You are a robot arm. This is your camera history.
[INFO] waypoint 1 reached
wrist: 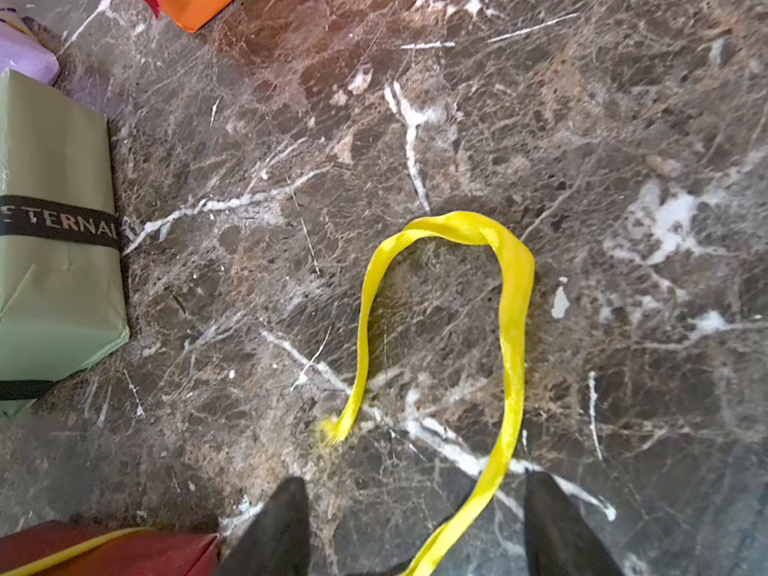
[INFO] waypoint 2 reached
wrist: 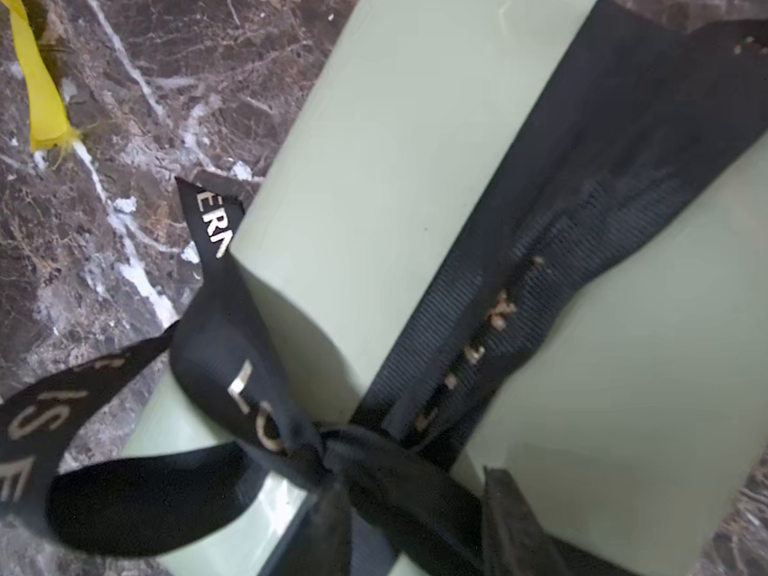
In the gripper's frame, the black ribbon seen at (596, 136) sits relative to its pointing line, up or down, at 2.5 inches up.
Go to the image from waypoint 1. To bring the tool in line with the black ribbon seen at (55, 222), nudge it left.
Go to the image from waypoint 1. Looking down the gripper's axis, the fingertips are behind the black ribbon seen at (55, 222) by 6.9 inches.
